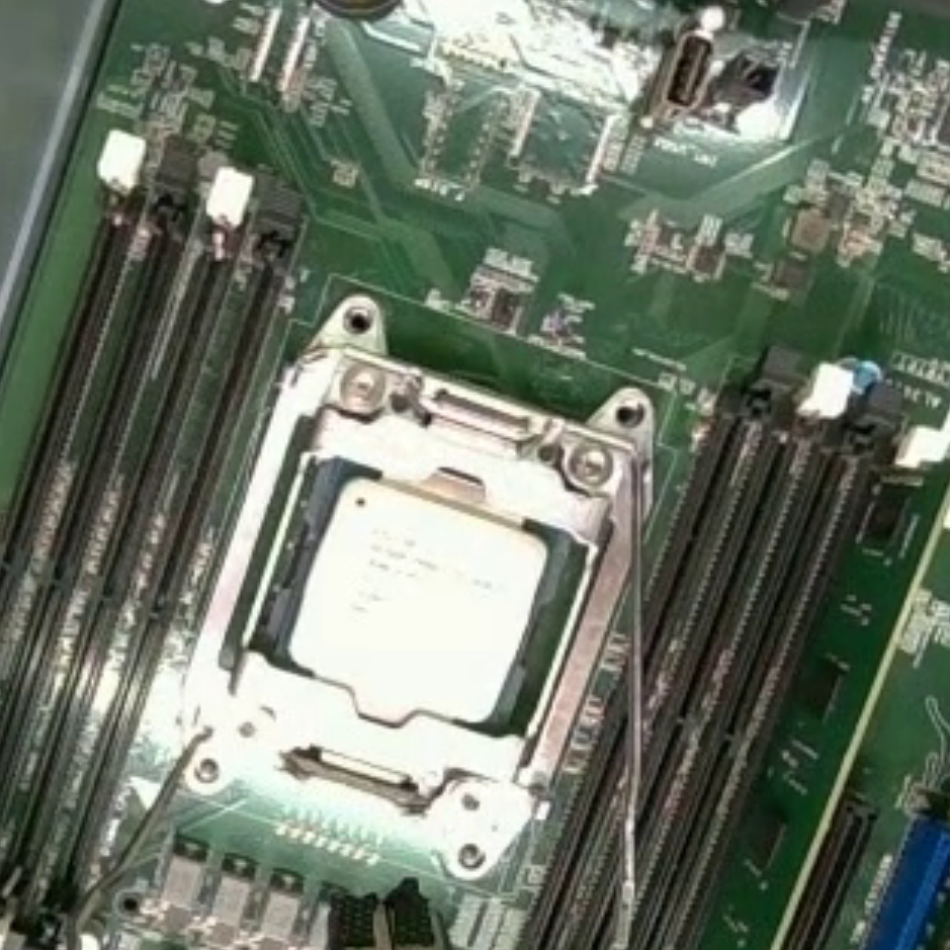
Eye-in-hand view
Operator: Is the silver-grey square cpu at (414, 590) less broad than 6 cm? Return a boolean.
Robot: True
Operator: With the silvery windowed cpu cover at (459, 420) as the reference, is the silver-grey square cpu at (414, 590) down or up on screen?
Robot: down
